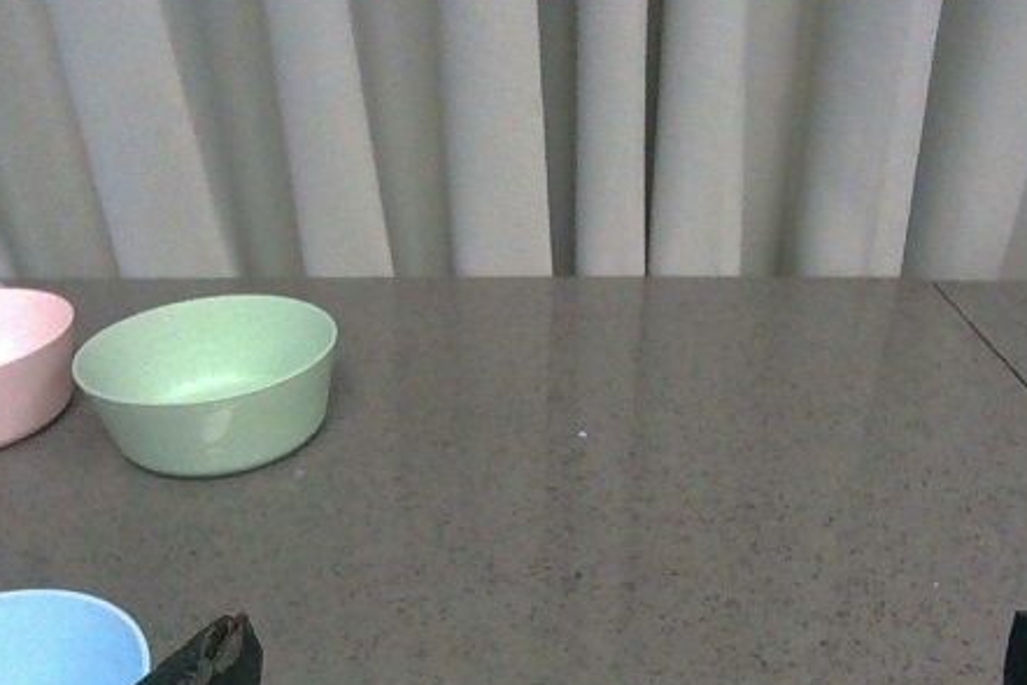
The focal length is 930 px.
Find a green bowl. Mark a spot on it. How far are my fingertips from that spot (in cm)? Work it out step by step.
Where the fingertips would meet: at (605, 634), depth ≈ 10.0 cm
Green bowl: at (243, 404), depth ≈ 38.8 cm
Ahead = object depth - fingertip depth = 38.8 - 10.0 = 28.8 cm
Right of the fingertips ≈ -12.9 cm
Down from the fingertips ≈ -3.1 cm
Total distance = √(ahead² + right² + down²) = √(28.8² + (-12.9)² + (-3.1)²) = 31.7 cm
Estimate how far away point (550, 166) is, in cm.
60.5
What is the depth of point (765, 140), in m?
0.590
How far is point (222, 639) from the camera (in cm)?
9.1
